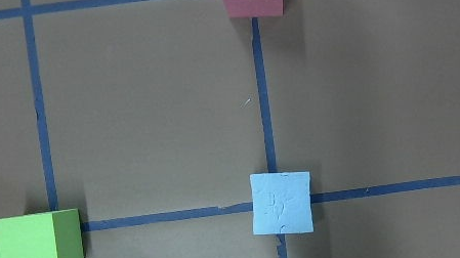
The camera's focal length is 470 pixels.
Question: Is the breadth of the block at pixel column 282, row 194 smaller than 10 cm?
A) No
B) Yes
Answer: B

